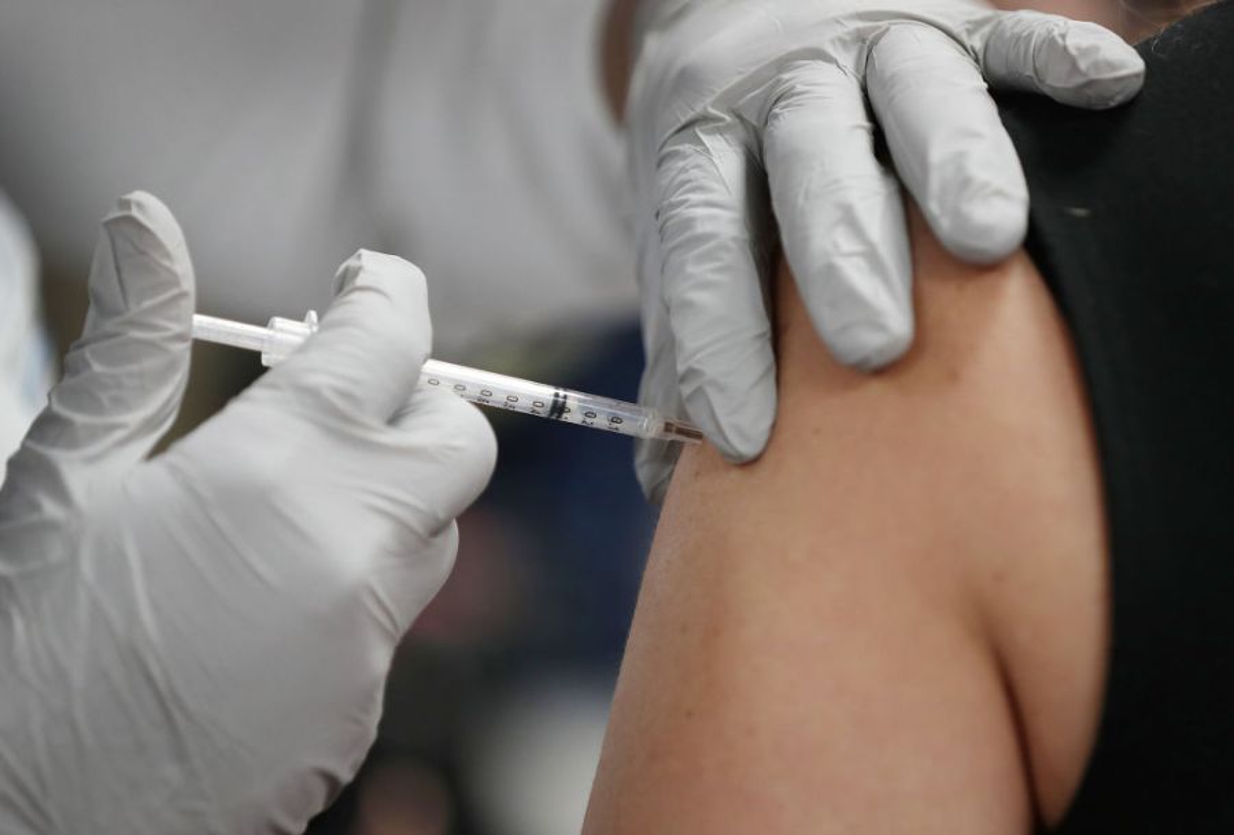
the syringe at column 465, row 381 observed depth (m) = 0.285
